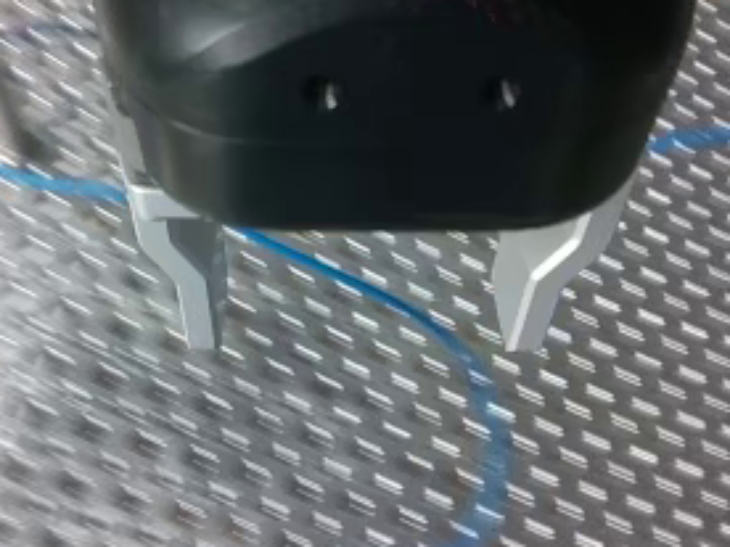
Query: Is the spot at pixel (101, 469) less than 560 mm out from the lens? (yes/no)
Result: Yes
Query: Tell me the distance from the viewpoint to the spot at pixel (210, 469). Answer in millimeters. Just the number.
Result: 295
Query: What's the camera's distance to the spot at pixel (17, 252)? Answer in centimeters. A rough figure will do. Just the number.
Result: 31
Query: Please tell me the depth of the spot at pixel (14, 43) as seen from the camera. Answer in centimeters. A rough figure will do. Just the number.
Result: 34
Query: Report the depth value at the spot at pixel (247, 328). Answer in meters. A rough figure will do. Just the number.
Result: 0.32
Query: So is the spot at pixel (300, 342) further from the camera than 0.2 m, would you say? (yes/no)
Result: Yes
